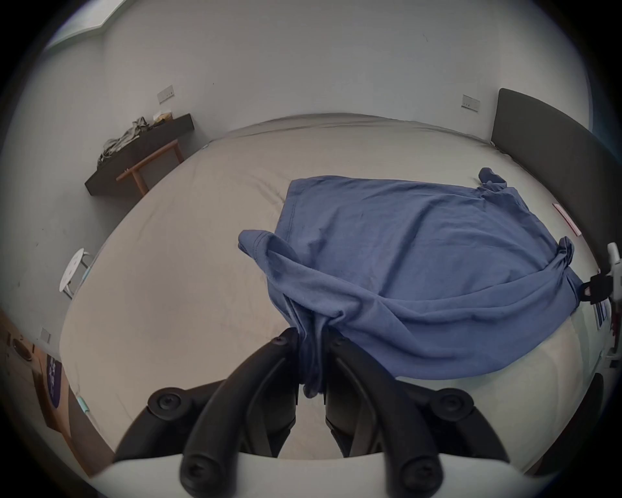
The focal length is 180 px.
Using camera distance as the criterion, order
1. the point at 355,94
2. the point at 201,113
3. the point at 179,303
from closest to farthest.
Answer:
1. the point at 179,303
2. the point at 355,94
3. the point at 201,113

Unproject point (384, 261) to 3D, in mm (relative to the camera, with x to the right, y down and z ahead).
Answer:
(92, 15, 221)

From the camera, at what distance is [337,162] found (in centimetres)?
43.3

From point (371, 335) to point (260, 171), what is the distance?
447 mm

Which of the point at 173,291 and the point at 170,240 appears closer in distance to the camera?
the point at 173,291

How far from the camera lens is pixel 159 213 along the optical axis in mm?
380

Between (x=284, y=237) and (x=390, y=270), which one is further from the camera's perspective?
(x=284, y=237)

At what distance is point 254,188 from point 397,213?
0.294 meters

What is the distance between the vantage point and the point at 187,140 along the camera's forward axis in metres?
1.072

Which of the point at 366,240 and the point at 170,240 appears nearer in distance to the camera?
the point at 366,240

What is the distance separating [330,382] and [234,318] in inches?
5.83

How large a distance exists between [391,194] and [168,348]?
0.431 meters

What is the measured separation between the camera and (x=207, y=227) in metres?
0.305

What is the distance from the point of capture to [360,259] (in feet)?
0.745

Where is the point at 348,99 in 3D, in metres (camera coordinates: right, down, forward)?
(0.229, -0.926, 0.873)

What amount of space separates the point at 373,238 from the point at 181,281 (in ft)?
0.940

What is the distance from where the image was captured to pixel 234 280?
0.222 meters

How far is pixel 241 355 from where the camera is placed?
0.159 meters

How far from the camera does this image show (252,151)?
581 mm

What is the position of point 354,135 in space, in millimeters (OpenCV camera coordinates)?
(168, -442, 614)

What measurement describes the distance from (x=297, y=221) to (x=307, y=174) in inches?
6.58

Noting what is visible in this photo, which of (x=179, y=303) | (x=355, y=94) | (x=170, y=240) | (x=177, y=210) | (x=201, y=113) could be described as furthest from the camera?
(x=201, y=113)

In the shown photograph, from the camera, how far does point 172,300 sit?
20.7 centimetres
